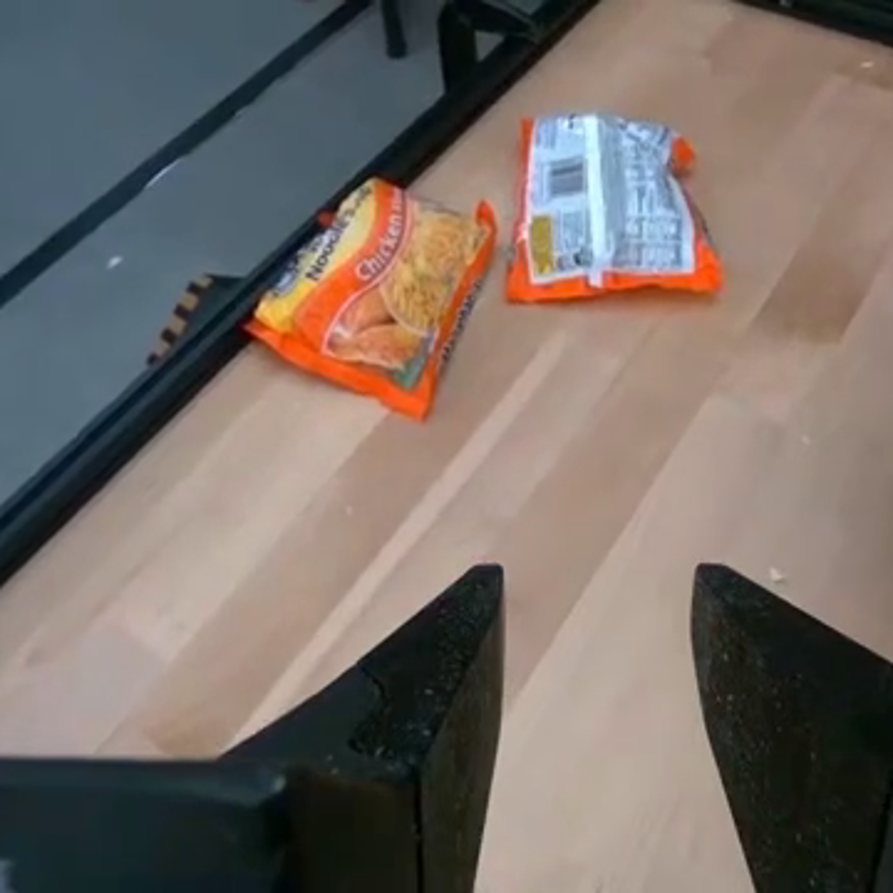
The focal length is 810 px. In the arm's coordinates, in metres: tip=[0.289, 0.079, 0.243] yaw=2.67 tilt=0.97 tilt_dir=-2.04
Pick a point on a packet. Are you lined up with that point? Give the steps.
Packet: pixel (608, 236)
Spot straight below the gripper: (549, 876)
Gap right in the image ≈ 0.040 m
Gap up in the image ≈ 0.326 m
Image right, in the arm's axes = (cos(yaw), sin(yaw)) = (cos(2.67), sin(2.67)) = (-0.891, 0.454)
Image up, in the arm's axes = (-sin(yaw), cos(yaw)) = (-0.454, -0.891)
Move = gap right × image right + gap up × image up = 0.040 × (-0.891, 0.454) + 0.326 × (-0.454, -0.891) = (-0.184, -0.272) m
New position = tip + move = (0.289, 0.079) + (-0.184, -0.272) = (0.105, -0.193) m
Length of the move = √((-0.184)² + (-0.272)²) = 0.328 m
Lined up (within 0.02 m)? 0.328 ≥ 0.02, so no
